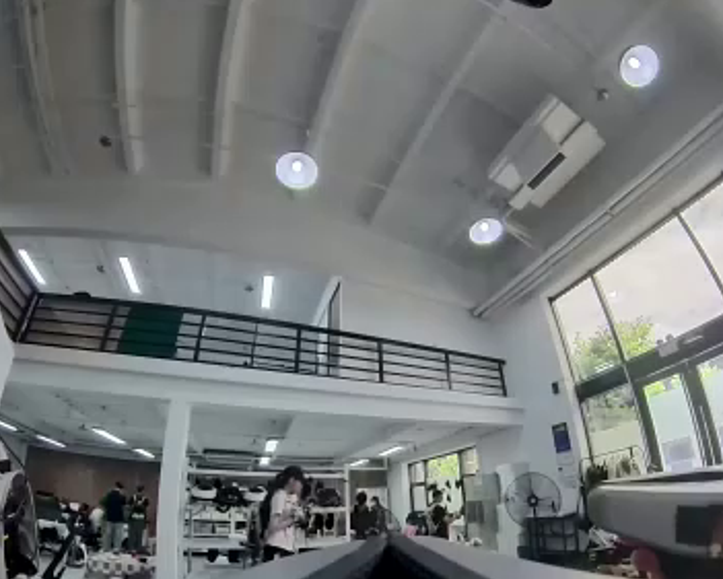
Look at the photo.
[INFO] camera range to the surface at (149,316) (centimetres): 397
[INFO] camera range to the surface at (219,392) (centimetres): 352
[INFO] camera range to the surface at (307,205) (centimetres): 591
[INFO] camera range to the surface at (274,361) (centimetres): 444
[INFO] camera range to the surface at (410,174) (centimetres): 519
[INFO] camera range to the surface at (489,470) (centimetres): 489
